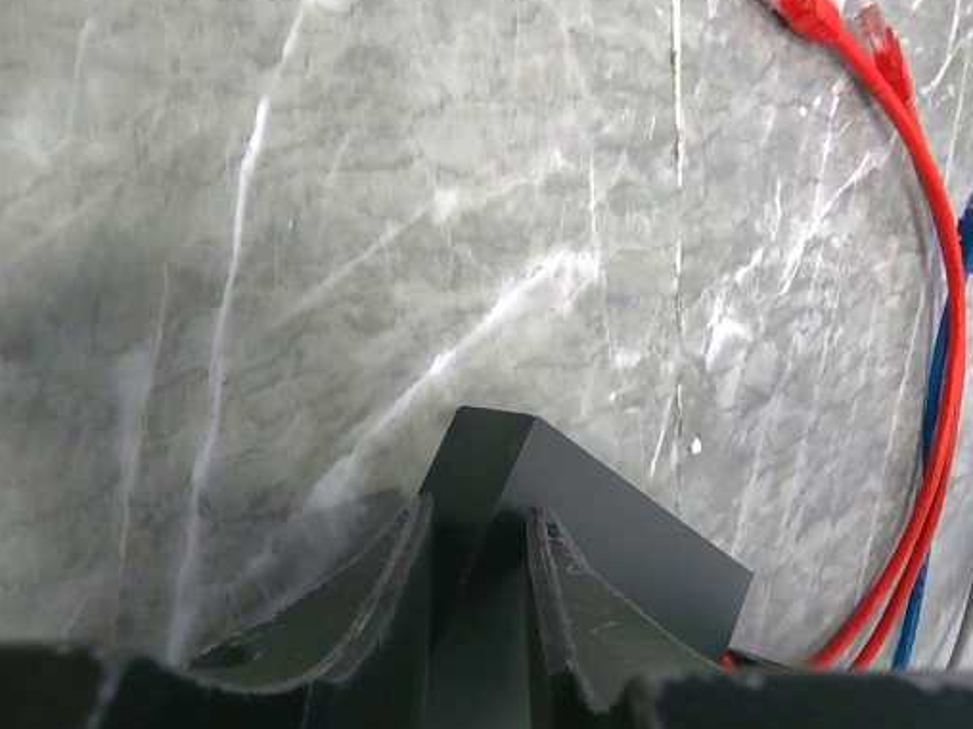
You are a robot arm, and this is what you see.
The red plug at pixel (x=885, y=48) lies roughly 25.1 centimeters from the fingertips.
